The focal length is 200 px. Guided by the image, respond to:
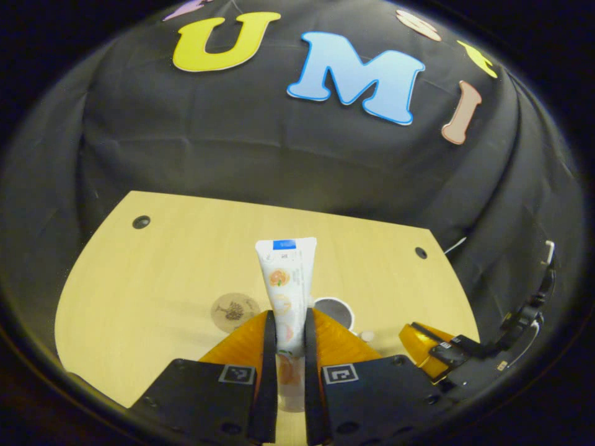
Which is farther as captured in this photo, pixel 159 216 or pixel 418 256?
pixel 418 256

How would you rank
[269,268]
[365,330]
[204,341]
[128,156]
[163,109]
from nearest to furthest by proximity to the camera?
1. [269,268]
2. [204,341]
3. [365,330]
4. [163,109]
5. [128,156]

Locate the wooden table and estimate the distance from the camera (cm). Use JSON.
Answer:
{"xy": [135, 297], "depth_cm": 29.3}

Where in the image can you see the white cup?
[335, 308]

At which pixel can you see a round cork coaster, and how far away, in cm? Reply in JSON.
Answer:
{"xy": [234, 311], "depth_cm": 34.9}

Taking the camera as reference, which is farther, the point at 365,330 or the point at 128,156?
the point at 128,156

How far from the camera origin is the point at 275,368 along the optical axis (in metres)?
0.070

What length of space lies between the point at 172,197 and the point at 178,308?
456mm

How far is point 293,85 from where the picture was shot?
443mm

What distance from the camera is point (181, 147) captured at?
553mm

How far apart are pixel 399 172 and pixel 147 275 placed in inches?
33.13

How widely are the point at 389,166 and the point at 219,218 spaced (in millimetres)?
597

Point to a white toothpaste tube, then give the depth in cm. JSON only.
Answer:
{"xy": [287, 279], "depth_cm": 11.9}

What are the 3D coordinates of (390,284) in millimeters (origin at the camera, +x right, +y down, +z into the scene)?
(264, 191, 488)

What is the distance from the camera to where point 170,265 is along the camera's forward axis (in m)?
0.391

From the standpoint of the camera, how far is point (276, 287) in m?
0.119

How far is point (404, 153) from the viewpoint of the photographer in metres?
0.577

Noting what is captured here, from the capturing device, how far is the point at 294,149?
59.0cm

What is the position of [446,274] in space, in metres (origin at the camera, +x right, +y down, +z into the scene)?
(0.553, 0.207, 0.555)

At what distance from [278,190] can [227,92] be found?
422 mm

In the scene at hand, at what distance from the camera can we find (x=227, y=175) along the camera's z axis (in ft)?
2.111
